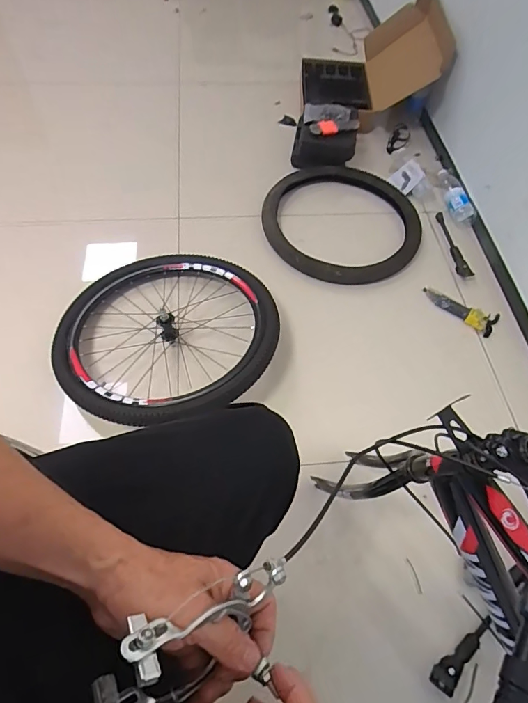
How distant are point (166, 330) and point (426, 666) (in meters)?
0.86

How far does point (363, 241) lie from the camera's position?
4.105 feet

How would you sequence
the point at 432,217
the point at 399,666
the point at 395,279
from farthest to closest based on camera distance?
1. the point at 432,217
2. the point at 395,279
3. the point at 399,666

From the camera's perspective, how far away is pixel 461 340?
1111 millimetres

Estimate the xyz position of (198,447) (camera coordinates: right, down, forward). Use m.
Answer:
(-0.070, 0.104, 0.473)

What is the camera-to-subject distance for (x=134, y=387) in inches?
39.13

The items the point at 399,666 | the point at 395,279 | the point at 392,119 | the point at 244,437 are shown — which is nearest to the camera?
the point at 244,437

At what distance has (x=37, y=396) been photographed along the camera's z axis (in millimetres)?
1589

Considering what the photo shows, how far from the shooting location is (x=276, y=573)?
324 mm

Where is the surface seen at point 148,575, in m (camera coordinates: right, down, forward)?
(-0.079, 0.155, 0.301)

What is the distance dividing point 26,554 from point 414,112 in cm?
162.5

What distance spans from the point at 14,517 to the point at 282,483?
27.3 cm

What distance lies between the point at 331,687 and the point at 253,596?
69.4cm

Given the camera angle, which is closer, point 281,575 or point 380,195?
point 281,575

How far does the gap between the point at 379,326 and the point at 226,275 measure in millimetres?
420

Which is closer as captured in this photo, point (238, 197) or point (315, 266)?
point (315, 266)

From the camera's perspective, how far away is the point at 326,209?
1.33 metres

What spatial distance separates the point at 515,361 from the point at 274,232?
0.72 m

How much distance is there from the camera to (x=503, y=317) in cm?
115.9

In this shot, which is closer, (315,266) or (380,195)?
(315,266)

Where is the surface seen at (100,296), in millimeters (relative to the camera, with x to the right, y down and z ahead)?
(-431, -146, 1156)

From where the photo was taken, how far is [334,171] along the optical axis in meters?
1.36

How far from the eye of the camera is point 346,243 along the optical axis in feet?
4.11
